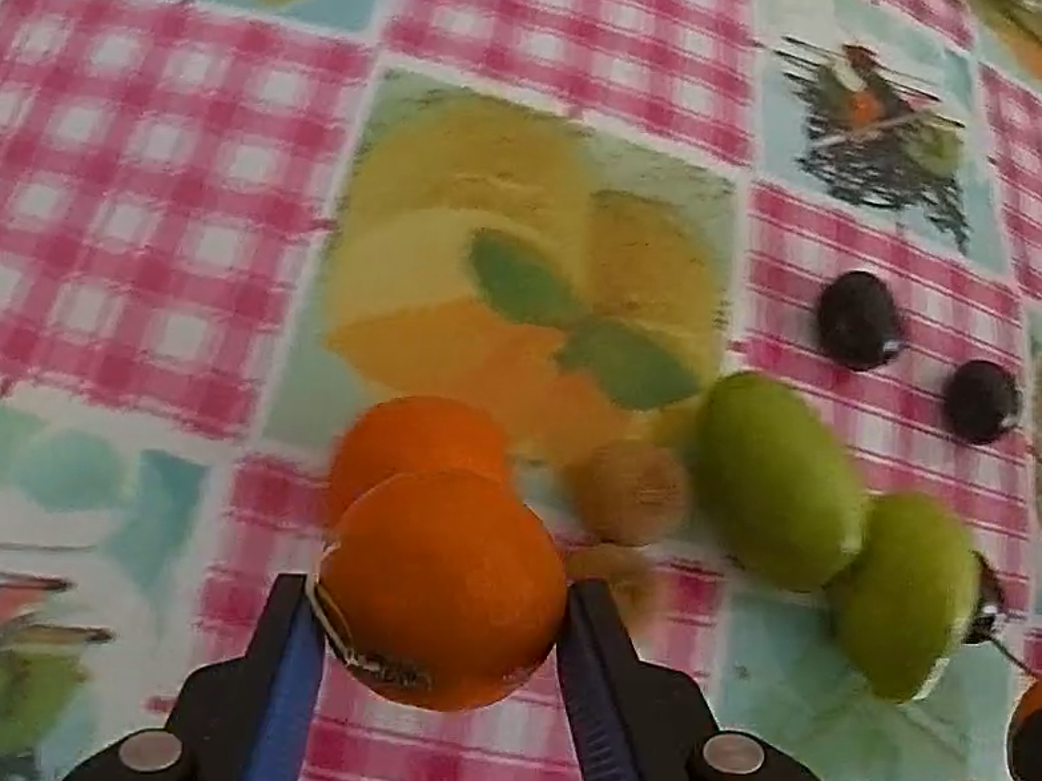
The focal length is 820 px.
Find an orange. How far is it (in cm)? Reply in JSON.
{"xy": [442, 576], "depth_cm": 10.2}
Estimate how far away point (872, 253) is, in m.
0.237
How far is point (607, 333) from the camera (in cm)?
20.9
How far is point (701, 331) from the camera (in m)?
0.215
